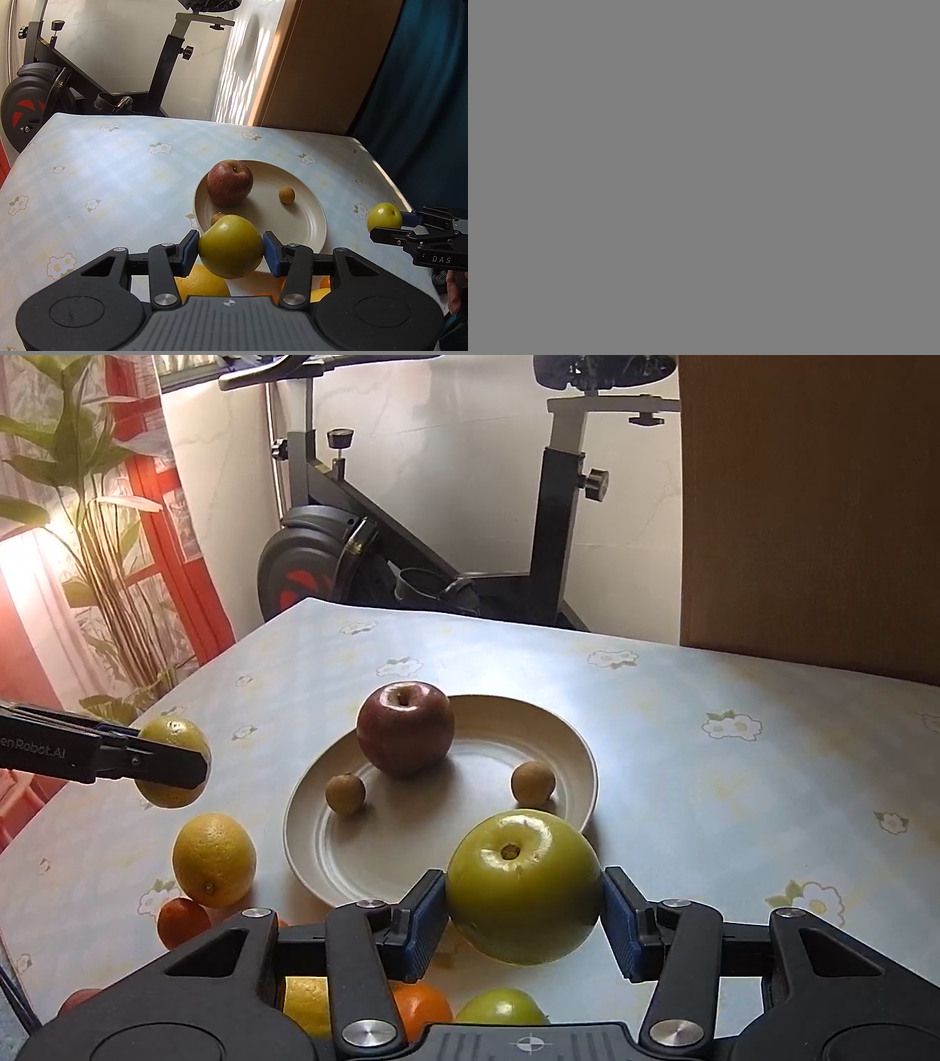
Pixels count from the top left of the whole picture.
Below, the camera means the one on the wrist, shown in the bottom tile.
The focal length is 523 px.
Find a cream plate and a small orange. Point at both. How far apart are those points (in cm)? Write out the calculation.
Cream plate: at (549, 752), depth ≈ 35.1 cm
Small orange: at (182, 924), depth ≈ 24.4 cm
Offset across the image ≈ 23.8 cm
Depth offset = 35.1 - 24.4 = 10.7 cm
Straight-line distance = √(offset across the image² + depth offset²) = √(23.8² + 10.7²) = 26.1 cm
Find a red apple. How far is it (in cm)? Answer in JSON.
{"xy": [406, 728], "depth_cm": 32.7}
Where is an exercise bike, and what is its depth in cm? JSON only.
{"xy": [399, 543], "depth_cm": 95.6}
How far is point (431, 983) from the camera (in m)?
0.243
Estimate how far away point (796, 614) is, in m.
0.436
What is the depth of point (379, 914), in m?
0.103
